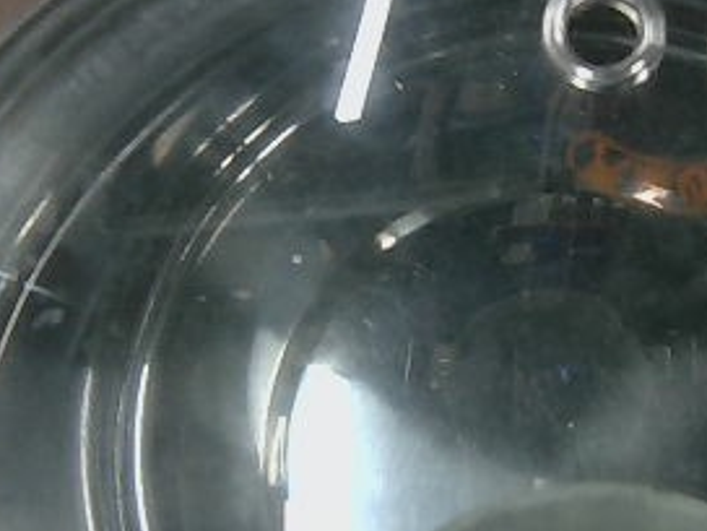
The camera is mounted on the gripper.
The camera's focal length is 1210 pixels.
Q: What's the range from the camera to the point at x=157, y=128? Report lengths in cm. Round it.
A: Approx. 20 cm.
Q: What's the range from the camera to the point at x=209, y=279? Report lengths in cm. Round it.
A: Approx. 25 cm.
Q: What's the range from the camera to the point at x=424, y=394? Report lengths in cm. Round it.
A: Approx. 28 cm.
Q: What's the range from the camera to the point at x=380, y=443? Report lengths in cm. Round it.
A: Approx. 28 cm.
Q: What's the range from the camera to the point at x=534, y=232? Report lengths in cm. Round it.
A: Approx. 27 cm.
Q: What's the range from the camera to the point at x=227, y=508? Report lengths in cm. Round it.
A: Approx. 27 cm.
